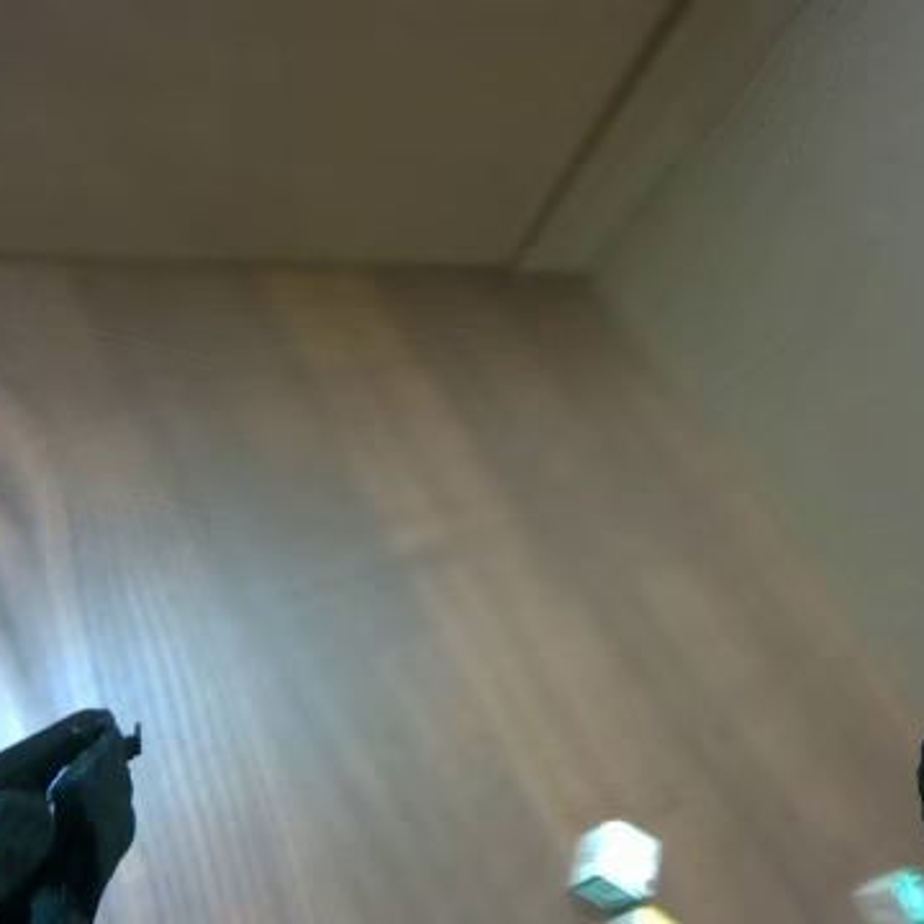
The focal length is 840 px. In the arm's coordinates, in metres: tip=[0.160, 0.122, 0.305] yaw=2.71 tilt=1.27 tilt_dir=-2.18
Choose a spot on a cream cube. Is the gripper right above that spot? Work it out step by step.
Cream cube: at (617, 863)
Where the gripper would land: below the picture
Gap right in the picture ≈ 0.216 m
Gap up in the picture ≈ 0.107 m
Picture right, in the arm's axes = (cos(yaw), sin(yaw)) = (cos(2.71), sin(2.71)) = (-0.908, 0.418)
Picture up, in the arm's axes = (-sin(yaw), cos(yaw)) = (-0.418, -0.908)
Move = gap right × picture right + gap up × picture up = 0.216 × (-0.908, 0.418) + 0.107 × (-0.418, -0.908) = (-0.241, -0.007) m
New position = tip + move = (0.160, 0.122) + (-0.241, -0.007) = (-0.081, 0.115) m
Length of the move = √((-0.241)² + (-0.007)²) = 0.241 m
Lined up (within 0.02 m)? 0.241 ≥ 0.02, so no
